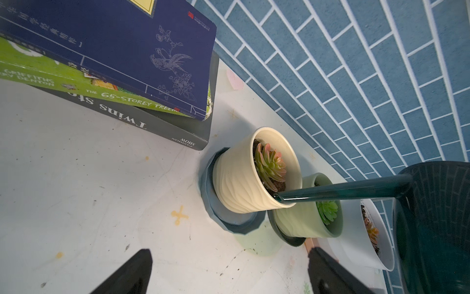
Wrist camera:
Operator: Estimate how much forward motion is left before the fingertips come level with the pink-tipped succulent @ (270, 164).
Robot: approximately 13.0 centimeters
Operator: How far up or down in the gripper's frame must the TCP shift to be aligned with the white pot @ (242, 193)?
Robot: down by 4.5 centimeters
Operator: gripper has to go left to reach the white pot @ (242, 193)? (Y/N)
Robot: N
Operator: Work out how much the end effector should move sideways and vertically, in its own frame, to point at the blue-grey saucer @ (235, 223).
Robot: right by 0.9 centimeters and down by 11.7 centimeters
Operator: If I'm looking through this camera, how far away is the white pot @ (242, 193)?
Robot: approximately 20.9 centimeters
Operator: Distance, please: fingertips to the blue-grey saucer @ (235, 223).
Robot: approximately 17.2 centimeters
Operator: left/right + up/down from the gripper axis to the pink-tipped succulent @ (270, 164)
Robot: right by 5.4 centimeters and down by 2.0 centimeters
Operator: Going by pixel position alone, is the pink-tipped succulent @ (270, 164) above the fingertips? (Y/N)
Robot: Y
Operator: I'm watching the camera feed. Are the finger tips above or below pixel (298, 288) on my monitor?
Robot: above
